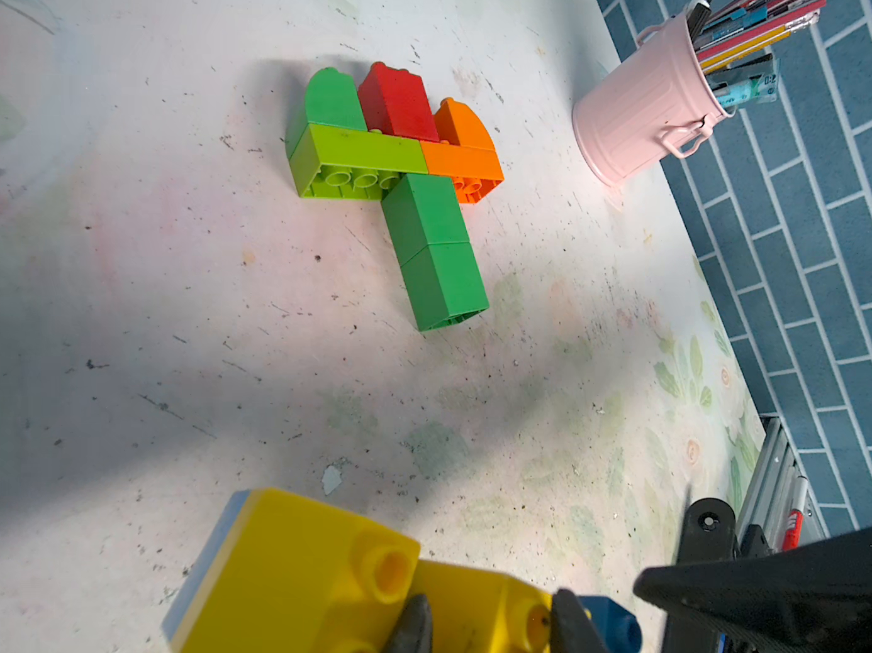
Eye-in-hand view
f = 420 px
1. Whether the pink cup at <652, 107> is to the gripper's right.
yes
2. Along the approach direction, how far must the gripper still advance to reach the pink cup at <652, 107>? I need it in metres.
That'd be 0.365 metres.
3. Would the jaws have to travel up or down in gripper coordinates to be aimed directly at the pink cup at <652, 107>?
Go up.
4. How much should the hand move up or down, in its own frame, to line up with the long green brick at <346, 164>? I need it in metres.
Move 0.074 metres up.
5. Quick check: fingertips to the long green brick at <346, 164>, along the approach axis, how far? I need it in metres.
That'd be 0.164 metres.
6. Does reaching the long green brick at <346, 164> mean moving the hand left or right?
Should be left.
